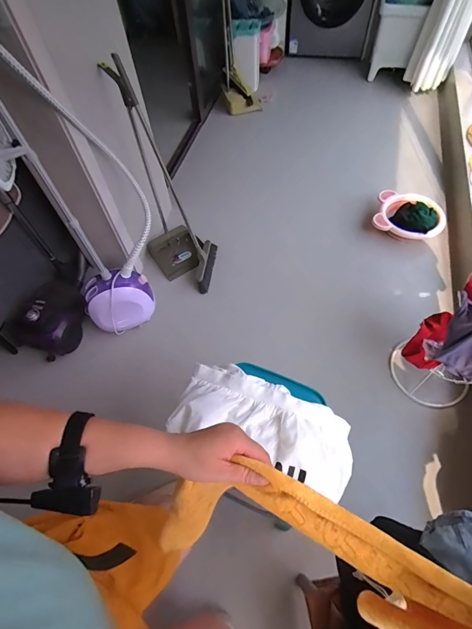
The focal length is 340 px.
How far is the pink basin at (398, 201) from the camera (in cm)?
167.3
